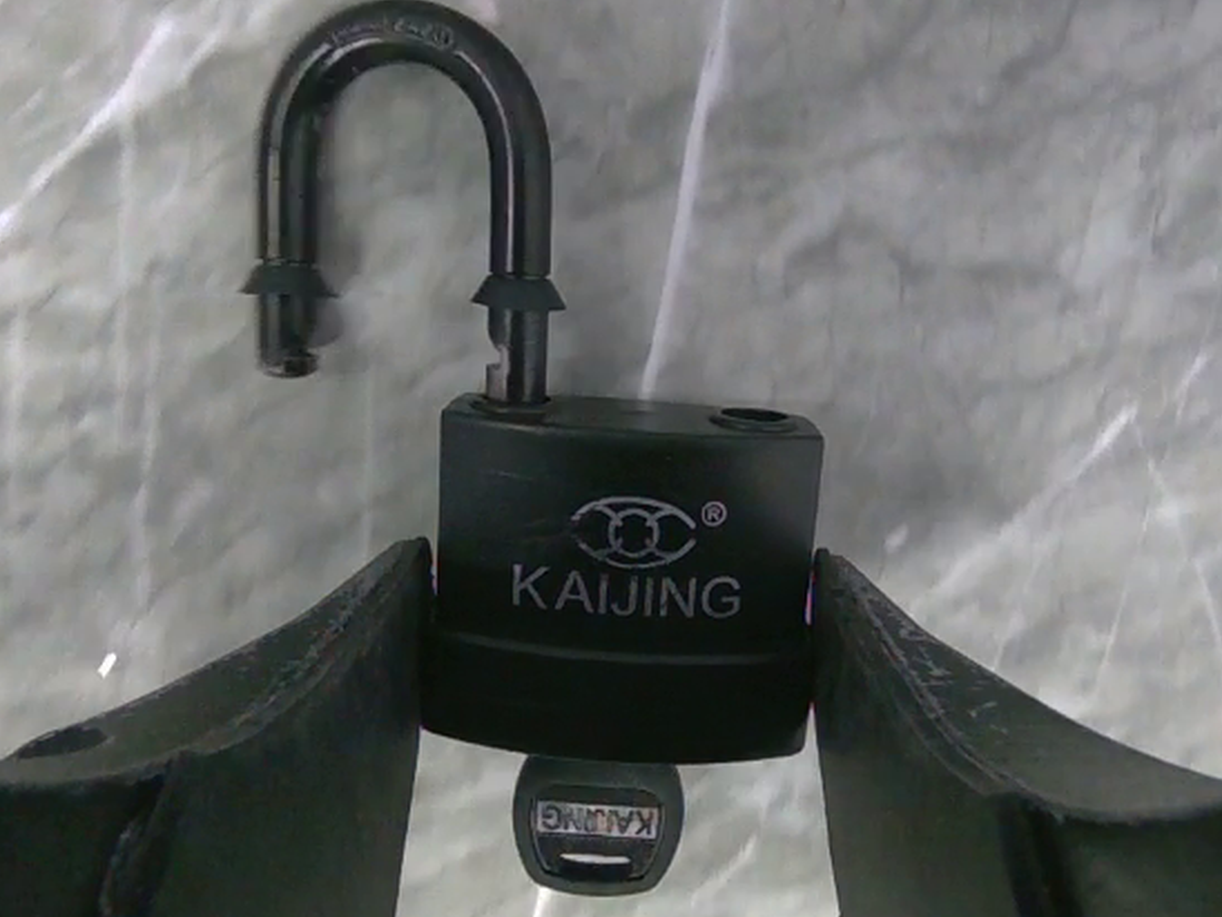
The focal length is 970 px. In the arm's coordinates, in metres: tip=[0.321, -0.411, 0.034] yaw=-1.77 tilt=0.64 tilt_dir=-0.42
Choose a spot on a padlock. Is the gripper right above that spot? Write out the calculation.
Padlock: pixel (616, 639)
Where the gripper would land: (631, 569)
Gap right in the picture ≈ -0.005 m
Gap up in the picture ≈ -0.002 m
Picture right, in the arm's axes = (cos(yaw), sin(yaw)) = (cos(-1.77), sin(-1.77)) = (-0.198, -0.980)
Picture up, in the arm's axes = (-sin(yaw), cos(yaw)) = (0.980, -0.198)
Move = gap right × picture right + gap up × picture up = -0.005 × (-0.198, -0.980) + (-0.002) × (0.980, -0.198) = (-0.001, 0.005) m
Goal = tip + move = (0.321, -0.411) + (-0.001, 0.005) = (0.320, -0.406) m
Distance to move = √((-0.001)² + 0.005²) = 0.005 m
Lined up (within 0.02 m)? 0.005 < 0.02, so yes
